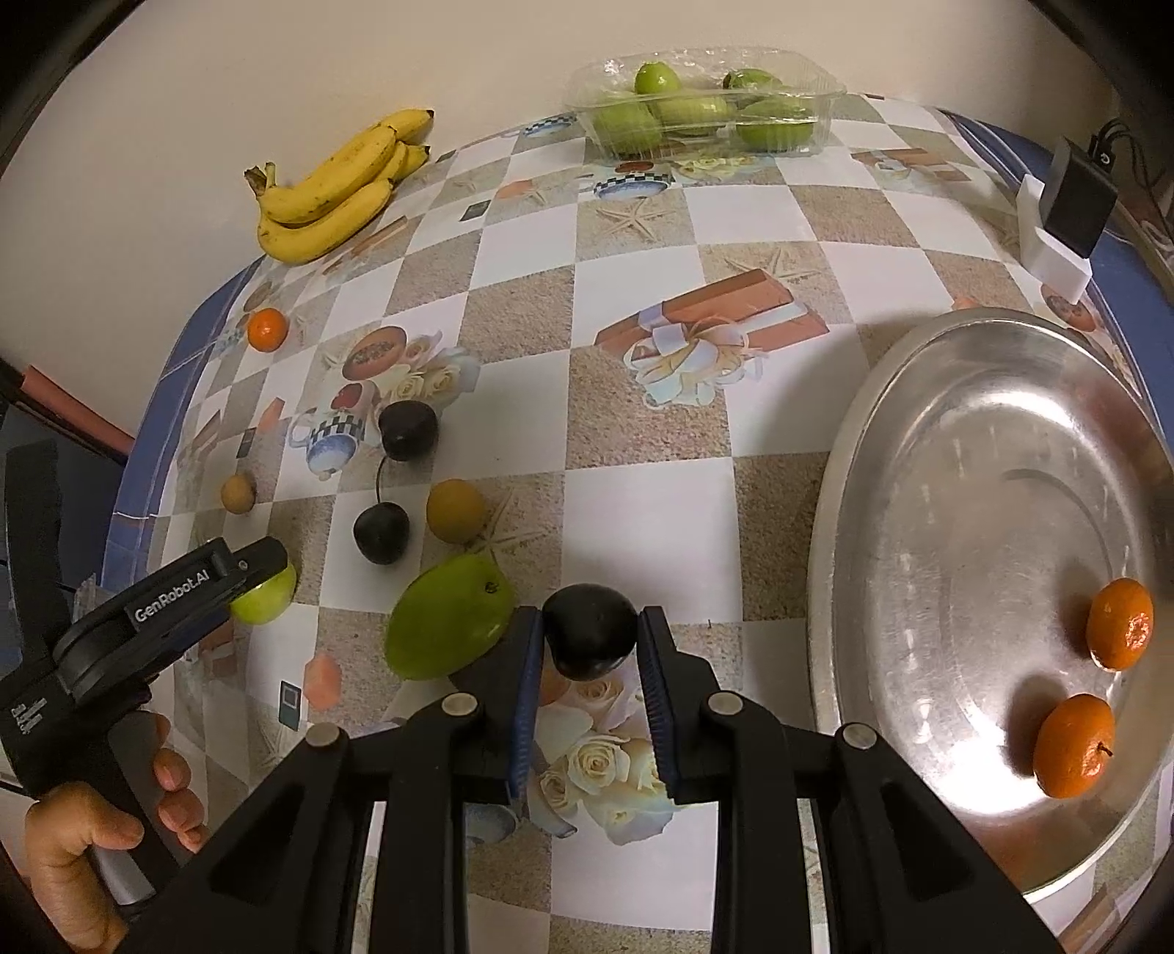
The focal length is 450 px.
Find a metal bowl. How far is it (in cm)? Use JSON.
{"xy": [923, 588], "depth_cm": 12.5}
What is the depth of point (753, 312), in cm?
17.9
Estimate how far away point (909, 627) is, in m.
0.123
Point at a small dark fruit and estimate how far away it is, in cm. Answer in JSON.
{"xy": [588, 621], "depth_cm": 11.7}
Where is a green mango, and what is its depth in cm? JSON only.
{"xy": [454, 610], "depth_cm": 14.3}
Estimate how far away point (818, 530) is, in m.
0.116
